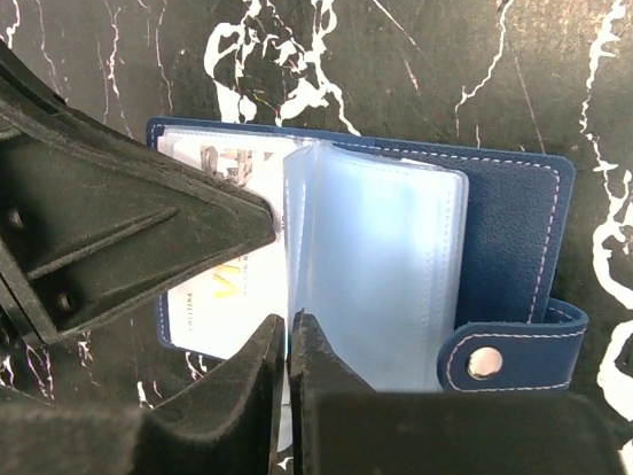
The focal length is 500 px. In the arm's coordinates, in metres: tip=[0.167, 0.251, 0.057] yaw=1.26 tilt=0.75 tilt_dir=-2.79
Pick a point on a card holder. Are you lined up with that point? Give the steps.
Card holder: pixel (509, 350)
Going straight down, the gripper lands at: (349, 282)
Error right in the picture ~ 0.062 m
Error up in the picture ~ 0.005 m, ignoring height (the point only appears below the landing spot because of the viewpoint)
Picture right, in the arm's axes = (cos(yaw), sin(yaw)) = (cos(1.26), sin(1.26)) = (0.306, 0.952)
Picture up, in the arm's axes = (-sin(yaw), cos(yaw)) = (-0.952, 0.306)
Move = error right * picture right + error up * picture up = 0.062 * (0.306, 0.952) + 0.005 * (-0.952, 0.306) = (0.014, 0.061) m
Goal = tip + move = (0.167, 0.251) + (0.014, 0.061) = (0.181, 0.312) m
Distance to move = sqrt(0.014**2 + 0.061**2) = 0.063 m
Lined up (within 0.02 m)? 0.063 >= 0.02, so no
